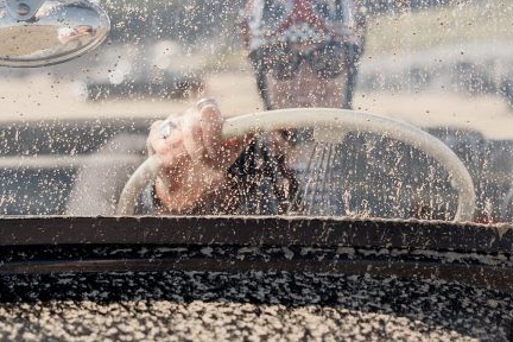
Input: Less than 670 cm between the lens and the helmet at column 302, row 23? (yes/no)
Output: Yes.
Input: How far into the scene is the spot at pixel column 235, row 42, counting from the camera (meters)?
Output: 3.238 m.
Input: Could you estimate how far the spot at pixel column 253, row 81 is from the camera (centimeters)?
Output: 324.0 cm.
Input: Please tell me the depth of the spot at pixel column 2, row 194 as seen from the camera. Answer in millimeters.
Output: 3245 mm.
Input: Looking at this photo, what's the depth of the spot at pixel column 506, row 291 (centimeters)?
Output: 316.6 cm.
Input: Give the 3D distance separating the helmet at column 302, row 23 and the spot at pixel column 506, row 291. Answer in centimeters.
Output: 67.4 cm.
